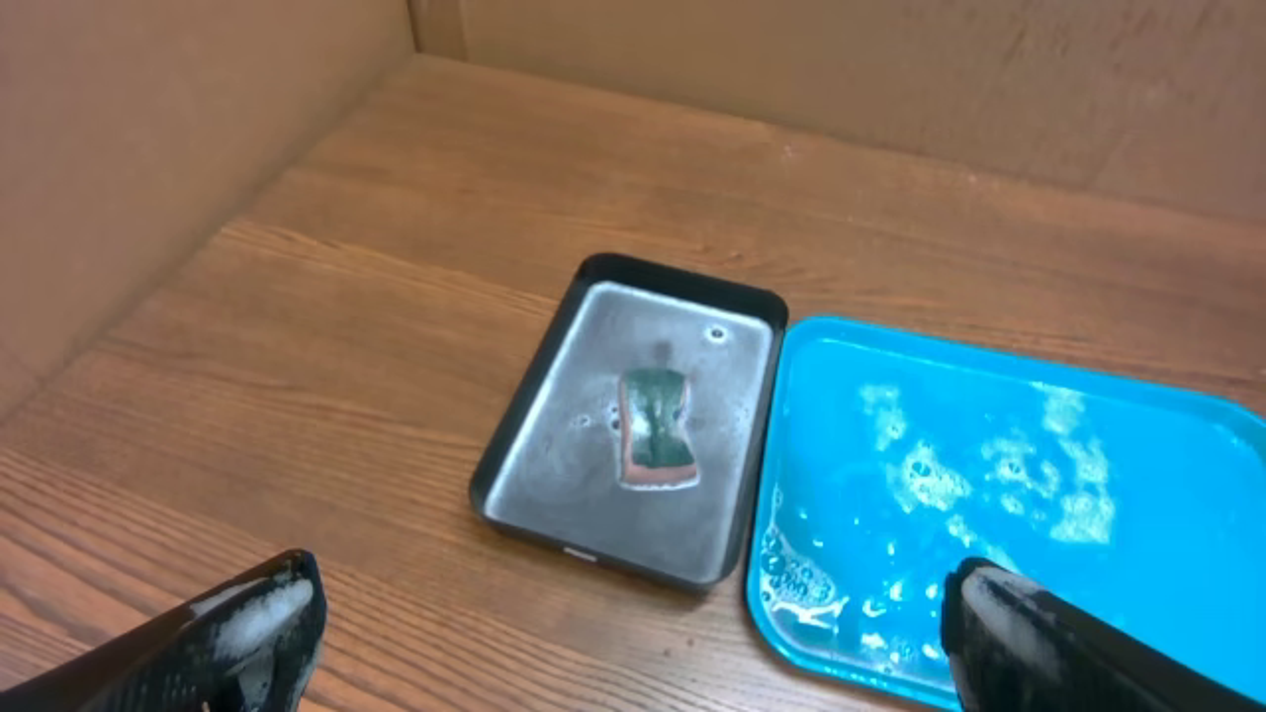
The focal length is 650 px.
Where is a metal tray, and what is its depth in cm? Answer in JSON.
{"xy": [647, 315], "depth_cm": 57.7}
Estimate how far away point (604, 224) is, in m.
0.664
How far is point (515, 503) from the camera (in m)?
0.461
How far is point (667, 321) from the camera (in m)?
0.573
